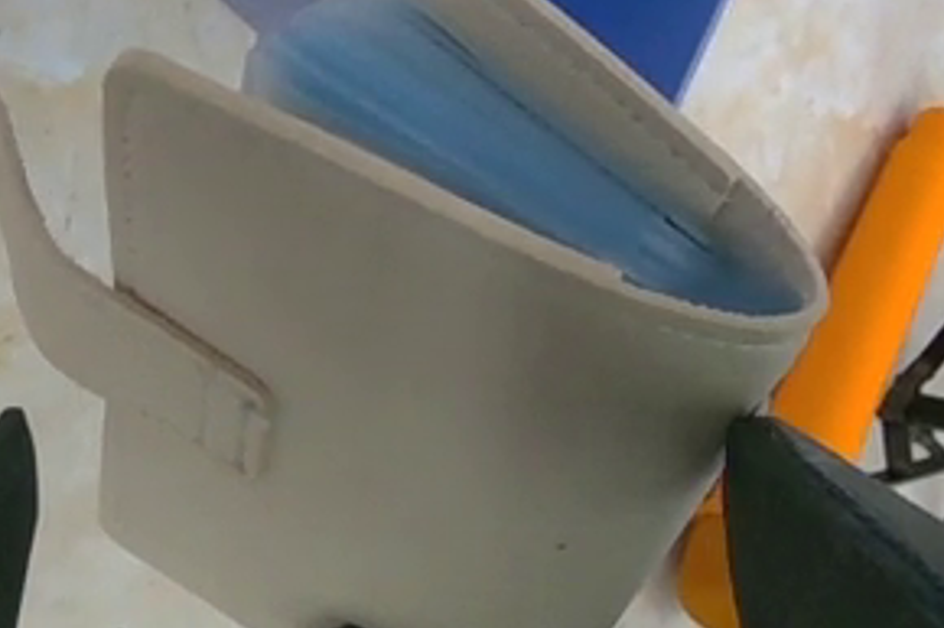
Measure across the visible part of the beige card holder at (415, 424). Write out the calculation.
Actual size ≈ 8.0 cm
Edges: (105, 115), (690, 510)
Apparent size = √((690 - 105)² + (510 - 115)²) = 706 px
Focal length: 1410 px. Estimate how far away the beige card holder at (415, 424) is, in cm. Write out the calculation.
Depth = focal length · actual size / apparent size = 1410 · 8.0 / 706 = 16.0 cm
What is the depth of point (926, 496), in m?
0.621
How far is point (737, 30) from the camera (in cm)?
47.5
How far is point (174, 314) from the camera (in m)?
0.179
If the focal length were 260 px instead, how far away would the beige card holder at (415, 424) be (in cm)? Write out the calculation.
Depth = focal length · actual size / apparent size = 260 · 8.0 / 706 = 2.9 cm
